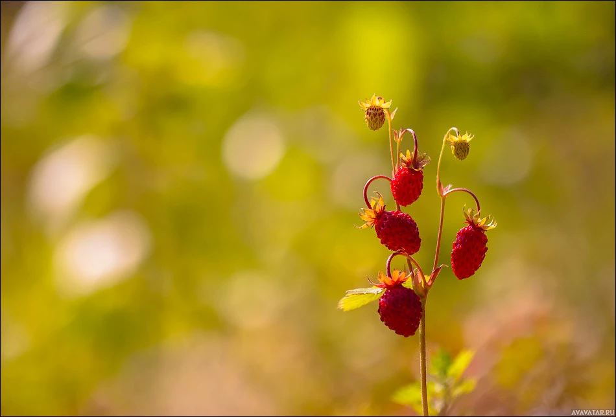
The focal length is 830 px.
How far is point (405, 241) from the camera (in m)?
0.196
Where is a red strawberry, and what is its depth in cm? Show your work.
Position in the image: (470, 245)
Edge pixels: (459, 279), (478, 214)
Size in pixels = √((478 − 459)² + (279 − 214)²) = 68 px
True size ≈ 1.7 cm
Distance from the camera = focal length × true size ÷ size in pixels = 830 × 1.7 ÷ 68 = 20.8 cm
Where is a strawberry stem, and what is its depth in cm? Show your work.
Position in the image: (440, 158)
Edge pixels: (436, 191), (450, 127)
Size in pixels = √((450 − 436)² + (191 − 127)²) = 66 px
True size ≈ 1.6 cm
Distance from the camera = focal length × true size ÷ size in pixels = 830 × 1.6 ÷ 66 = 20.1 cm
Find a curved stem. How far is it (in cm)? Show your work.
Position in the image: (439, 232)
Edge pixels: (432, 271), (444, 195)
Size in pixels = √((444 − 432)² + (271 − 195)²) = 77 px
True size ≈ 1.8 cm
Distance from the camera = focal length × true size ÷ size in pixels = 830 × 1.8 ÷ 77 = 19.4 cm
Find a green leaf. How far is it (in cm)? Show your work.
Position in the image: (359, 298)
Edge pixels: (338, 305), (384, 289)
Size in pixels = √((384 − 338)² + (305 − 289)²) = 49 px
True size ≈ 1.2 cm
Distance from the camera = focal length × true size ÷ size in pixels = 830 × 1.2 ÷ 49 = 20.3 cm
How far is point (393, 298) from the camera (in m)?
0.199
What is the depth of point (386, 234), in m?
0.196
